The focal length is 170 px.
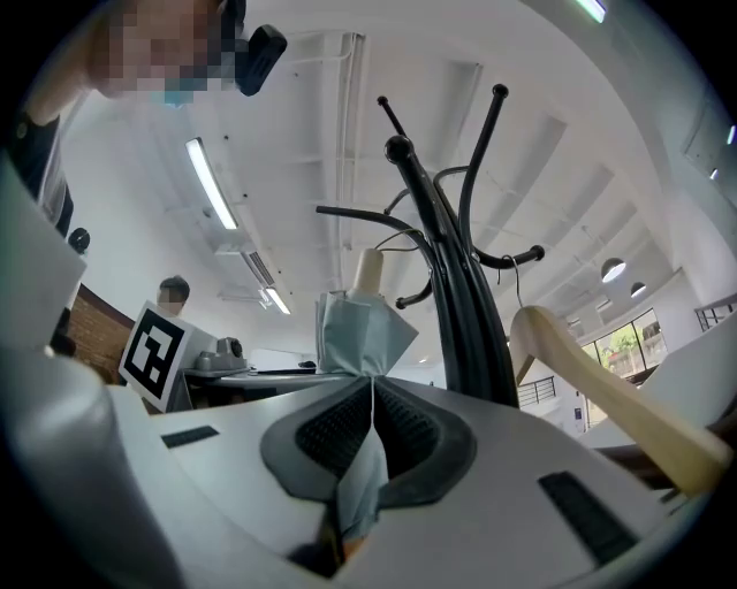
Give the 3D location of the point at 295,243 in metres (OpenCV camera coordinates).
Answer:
(-1.356, -0.873, 2.794)

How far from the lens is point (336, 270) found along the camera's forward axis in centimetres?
335.2

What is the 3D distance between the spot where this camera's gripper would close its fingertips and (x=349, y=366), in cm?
2.5

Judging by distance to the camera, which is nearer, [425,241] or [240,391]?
[240,391]

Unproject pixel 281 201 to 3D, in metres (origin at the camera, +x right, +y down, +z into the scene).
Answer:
(-1.318, -1.315, 2.145)

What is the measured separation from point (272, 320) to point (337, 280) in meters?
2.37

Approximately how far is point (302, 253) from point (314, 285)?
0.99 m

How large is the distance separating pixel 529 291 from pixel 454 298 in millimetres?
5175

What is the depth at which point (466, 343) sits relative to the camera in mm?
129

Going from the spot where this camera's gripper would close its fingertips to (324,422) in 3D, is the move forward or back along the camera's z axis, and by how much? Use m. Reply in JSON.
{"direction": "back", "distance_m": 0.044}

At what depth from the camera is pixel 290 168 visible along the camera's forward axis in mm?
1767

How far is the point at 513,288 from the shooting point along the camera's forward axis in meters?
3.61

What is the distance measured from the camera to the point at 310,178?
190.5 cm

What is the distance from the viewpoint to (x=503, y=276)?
3391 mm

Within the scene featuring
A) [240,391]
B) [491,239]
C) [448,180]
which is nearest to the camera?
[240,391]

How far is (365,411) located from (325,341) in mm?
60

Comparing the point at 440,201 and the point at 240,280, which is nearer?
the point at 440,201

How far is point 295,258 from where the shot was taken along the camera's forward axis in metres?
3.09

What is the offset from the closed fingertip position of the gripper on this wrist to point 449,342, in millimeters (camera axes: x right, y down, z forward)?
(72, -11, 33)

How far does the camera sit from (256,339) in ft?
13.84

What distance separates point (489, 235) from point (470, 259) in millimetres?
3331

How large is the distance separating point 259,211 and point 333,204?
1.19 metres

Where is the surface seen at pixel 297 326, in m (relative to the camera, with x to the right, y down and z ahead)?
(-2.149, 0.921, 4.630)

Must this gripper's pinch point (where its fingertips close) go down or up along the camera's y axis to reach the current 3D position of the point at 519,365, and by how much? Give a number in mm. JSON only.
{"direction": "down", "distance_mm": 21}

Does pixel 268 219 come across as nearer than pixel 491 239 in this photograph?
Yes

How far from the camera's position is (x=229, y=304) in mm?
3472

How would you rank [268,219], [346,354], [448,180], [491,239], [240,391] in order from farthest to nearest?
1. [491,239]
2. [268,219]
3. [448,180]
4. [346,354]
5. [240,391]
